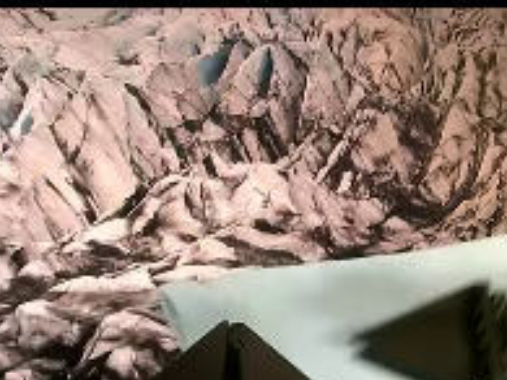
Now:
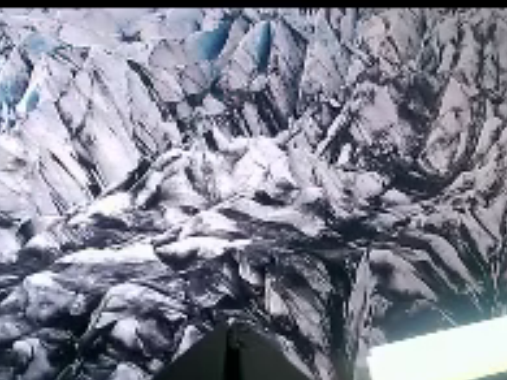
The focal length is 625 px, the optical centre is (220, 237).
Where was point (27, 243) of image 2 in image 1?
[19, 271]
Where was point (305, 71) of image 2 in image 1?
[305, 97]
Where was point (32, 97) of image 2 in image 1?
[27, 120]
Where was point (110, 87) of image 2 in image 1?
[107, 111]
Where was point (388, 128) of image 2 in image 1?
[389, 156]
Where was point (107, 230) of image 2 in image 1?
[103, 258]
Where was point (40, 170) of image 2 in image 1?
[34, 196]
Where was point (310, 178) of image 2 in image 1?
[310, 205]
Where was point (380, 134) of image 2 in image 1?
[381, 161]
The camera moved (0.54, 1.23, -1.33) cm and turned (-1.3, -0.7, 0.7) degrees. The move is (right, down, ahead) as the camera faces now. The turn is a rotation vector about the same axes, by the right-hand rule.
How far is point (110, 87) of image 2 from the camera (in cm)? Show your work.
Same point in image 1: (107, 111)
Lens distortion: small
With the camera's turn undone = (107, 111) rotated by (1.3, 0.7, -0.7) degrees = (113, 98)
Shift in y = 98 - 87 = 11 px
Pixels from centre = 98 - 237 = -139 px
Depth = (focal length * move down - pixels from centre * move ahead) / shift = (625 * 1.23 - (-139) * (-1.33)) / 11 = (768.75 - 184.87) / 11 = 583.88 / 11 = 53.1 cm
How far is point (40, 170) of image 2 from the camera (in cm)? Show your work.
Same point in image 1: (34, 196)
Lens distortion: small
With the camera's turn undone = (34, 196) rotated by (1.3, 0.7, -0.7) degrees = (41, 184)
Shift in y = 184 - 170 = 14 px
Pixels from centre = 184 - 237 = -53 px
Depth = (focal length * move down - pixels from centre * move ahead) / shift = (625 * 1.23 - (-53) * (-1.33)) / 14 = (768.75 - 70.49) / 14 = 698.26 / 14 = 49.9 cm
